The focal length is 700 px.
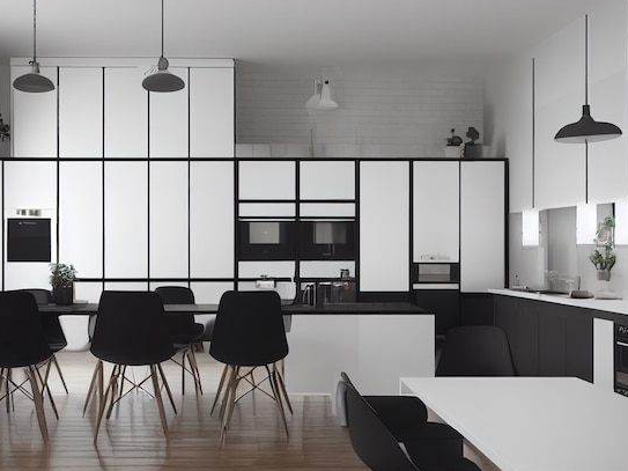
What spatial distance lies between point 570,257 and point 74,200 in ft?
17.0

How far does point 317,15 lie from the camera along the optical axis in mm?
6306

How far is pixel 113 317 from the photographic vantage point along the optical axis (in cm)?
448

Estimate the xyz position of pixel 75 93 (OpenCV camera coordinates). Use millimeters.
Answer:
(-2613, -1560, 7705)

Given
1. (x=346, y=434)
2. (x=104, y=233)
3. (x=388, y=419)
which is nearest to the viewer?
(x=388, y=419)

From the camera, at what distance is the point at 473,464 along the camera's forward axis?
276cm

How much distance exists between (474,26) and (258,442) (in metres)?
4.34

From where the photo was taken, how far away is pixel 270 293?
450 cm

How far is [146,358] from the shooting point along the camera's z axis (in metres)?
4.50

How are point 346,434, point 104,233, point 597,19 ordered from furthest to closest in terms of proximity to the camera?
point 104,233 → point 597,19 → point 346,434

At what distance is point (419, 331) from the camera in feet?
16.7

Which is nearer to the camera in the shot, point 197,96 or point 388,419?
point 388,419

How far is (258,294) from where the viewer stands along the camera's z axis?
4499 millimetres

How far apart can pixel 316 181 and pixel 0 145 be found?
364 cm

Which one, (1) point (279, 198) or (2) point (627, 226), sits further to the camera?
(1) point (279, 198)

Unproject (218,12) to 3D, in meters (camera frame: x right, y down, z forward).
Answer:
(-0.85, -1.97, 6.21)

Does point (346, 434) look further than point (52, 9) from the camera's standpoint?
No

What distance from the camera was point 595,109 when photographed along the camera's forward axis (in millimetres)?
5850

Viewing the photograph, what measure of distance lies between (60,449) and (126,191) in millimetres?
3837

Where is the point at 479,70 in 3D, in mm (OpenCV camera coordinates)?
(1967, -1966, 8326)

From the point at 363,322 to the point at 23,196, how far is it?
4.46 meters

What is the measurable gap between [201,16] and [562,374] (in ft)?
14.3

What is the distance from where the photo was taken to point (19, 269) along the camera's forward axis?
25.1ft
